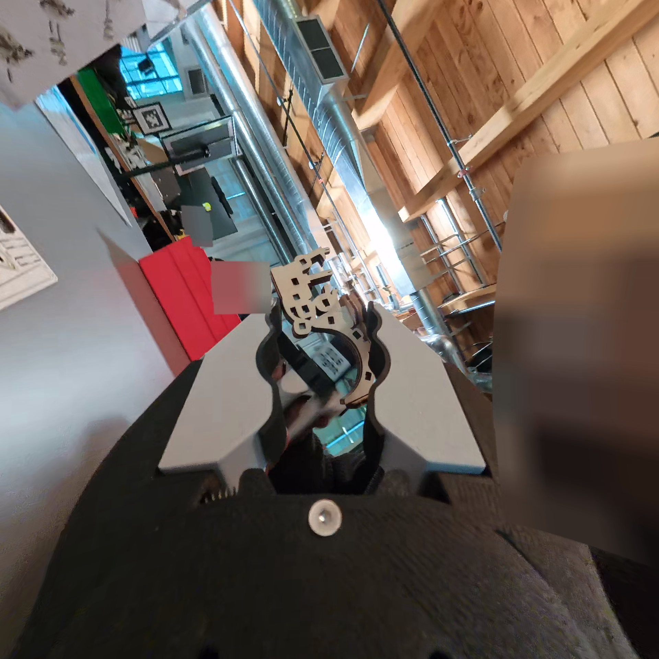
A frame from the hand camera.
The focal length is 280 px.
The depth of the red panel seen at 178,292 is 465 mm.
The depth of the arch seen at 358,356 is 151 mm.
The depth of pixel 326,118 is 2856 mm.
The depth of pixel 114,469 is 61 mm.
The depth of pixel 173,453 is 65 mm.
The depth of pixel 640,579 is 221 mm.
